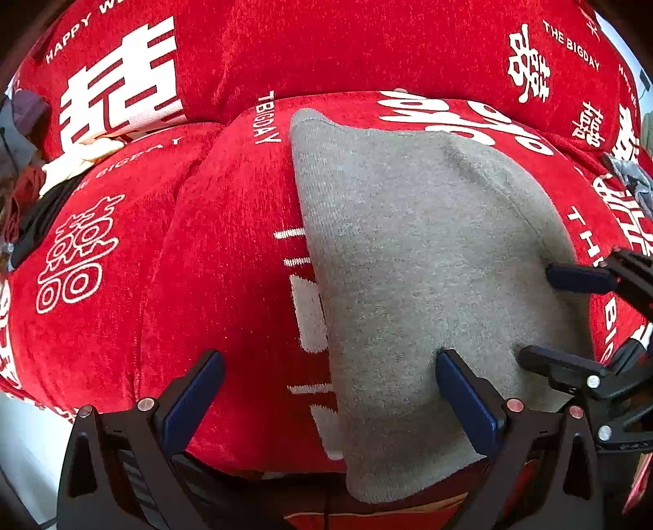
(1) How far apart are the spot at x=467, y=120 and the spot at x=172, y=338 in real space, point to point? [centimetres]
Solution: 50.3
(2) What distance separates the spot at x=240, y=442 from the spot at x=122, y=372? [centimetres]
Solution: 13.0
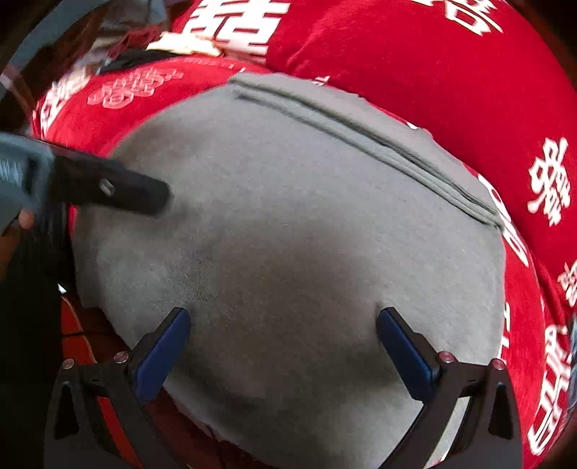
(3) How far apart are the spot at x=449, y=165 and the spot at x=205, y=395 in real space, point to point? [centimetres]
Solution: 35.0
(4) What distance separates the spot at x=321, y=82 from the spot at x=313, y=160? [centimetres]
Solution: 37.9
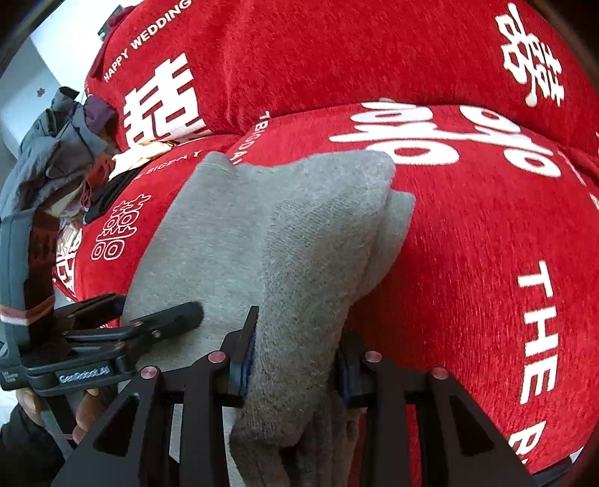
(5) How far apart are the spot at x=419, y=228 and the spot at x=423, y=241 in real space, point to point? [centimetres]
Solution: 1.3
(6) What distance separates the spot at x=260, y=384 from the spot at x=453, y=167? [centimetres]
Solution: 26.4
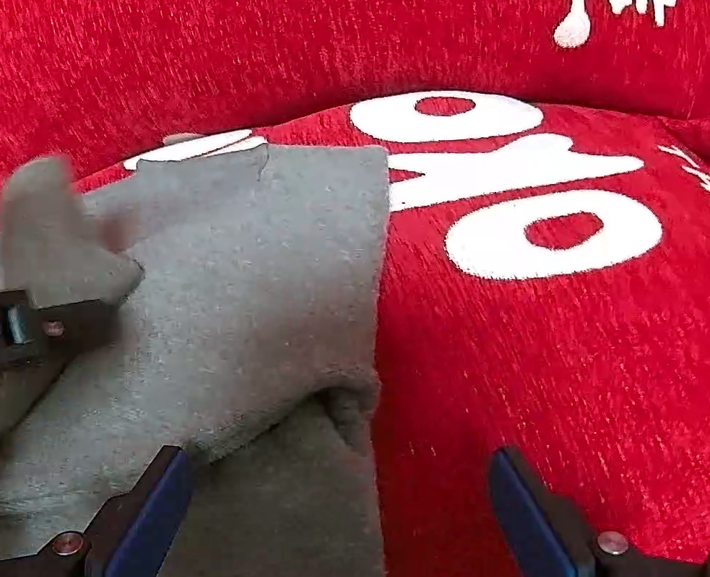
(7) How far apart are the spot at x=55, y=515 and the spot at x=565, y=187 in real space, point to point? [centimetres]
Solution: 28.4
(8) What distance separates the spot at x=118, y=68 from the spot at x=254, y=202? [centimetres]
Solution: 16.1
